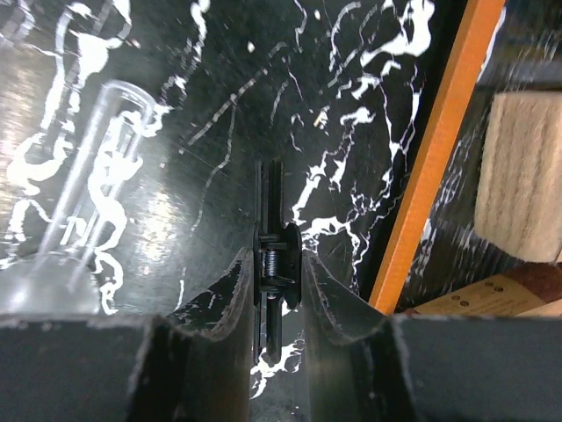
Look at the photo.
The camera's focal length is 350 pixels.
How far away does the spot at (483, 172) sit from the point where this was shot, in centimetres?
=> It's roughly 23.4 cm from the lens.
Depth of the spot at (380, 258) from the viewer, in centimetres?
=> 26.7 cm from the camera.
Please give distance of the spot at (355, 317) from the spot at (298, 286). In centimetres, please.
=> 6.5 cm or so.
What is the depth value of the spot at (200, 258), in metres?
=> Roughly 0.233 m.
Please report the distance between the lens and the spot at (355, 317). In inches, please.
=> 3.0 in.
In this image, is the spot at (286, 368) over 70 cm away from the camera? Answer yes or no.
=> no
